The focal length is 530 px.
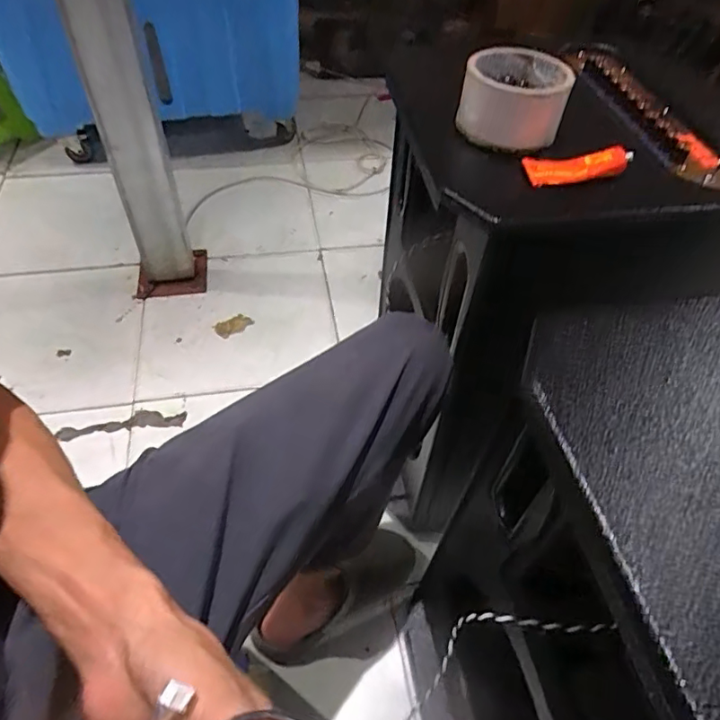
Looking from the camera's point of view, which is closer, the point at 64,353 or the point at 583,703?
the point at 583,703

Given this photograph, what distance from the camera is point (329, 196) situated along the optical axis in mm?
1362

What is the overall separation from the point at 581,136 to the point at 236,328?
747mm

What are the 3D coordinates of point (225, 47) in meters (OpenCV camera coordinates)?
(-0.311, -0.725, 1.235)

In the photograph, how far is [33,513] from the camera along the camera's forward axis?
0.984 ft

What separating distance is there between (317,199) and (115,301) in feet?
1.78

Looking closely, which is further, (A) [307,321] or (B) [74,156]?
(B) [74,156]

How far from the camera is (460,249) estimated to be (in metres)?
0.49

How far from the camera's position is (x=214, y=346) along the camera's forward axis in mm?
1076

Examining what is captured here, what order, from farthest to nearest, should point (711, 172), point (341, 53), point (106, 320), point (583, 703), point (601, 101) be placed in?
point (341, 53)
point (106, 320)
point (601, 101)
point (711, 172)
point (583, 703)

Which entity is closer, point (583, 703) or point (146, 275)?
point (583, 703)

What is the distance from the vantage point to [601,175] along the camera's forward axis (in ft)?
1.42

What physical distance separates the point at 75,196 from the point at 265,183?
0.47 meters

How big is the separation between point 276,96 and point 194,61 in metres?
0.28

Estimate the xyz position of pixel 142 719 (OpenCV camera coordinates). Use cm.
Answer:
(-9.9, 16.4, 24.3)

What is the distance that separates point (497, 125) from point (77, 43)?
0.69 metres

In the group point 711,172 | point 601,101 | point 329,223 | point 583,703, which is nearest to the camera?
point 583,703

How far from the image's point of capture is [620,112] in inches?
21.15

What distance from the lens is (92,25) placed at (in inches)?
30.94

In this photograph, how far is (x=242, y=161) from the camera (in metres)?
1.40

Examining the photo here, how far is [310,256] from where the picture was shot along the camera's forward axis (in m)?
1.24

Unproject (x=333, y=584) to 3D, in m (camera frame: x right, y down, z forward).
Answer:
(-0.034, 0.289, 0.685)
